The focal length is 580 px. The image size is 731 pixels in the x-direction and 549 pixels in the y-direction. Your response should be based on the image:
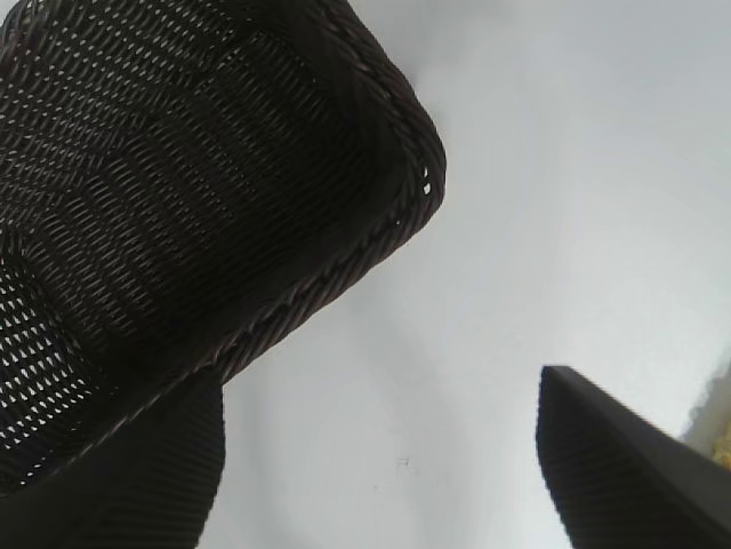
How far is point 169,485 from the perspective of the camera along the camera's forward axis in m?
0.094

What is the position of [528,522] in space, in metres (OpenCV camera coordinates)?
(0.088, 0.144, 0.328)

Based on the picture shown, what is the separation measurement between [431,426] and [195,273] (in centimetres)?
16.7

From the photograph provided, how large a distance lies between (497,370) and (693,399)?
0.103 m

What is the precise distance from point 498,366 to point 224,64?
23.8 cm

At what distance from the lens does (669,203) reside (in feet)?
1.051

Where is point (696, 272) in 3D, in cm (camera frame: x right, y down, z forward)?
(17.5, 0.6, 31.7)

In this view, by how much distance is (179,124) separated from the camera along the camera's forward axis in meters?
0.349

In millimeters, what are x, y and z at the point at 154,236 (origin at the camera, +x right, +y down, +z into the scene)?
(-133, -16, 364)

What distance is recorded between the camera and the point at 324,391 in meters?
0.346

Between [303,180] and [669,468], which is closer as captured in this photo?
[669,468]

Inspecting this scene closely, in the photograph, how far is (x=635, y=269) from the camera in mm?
322

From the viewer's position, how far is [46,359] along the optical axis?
13.66 inches

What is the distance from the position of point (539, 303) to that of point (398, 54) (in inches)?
6.57

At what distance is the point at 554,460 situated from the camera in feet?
0.369

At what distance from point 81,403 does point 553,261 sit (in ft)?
0.936

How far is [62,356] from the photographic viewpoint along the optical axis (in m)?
0.356

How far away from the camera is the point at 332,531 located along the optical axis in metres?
0.342

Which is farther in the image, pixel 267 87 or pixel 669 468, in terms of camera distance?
pixel 267 87

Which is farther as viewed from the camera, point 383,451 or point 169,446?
point 383,451

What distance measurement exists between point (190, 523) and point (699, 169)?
0.315 meters
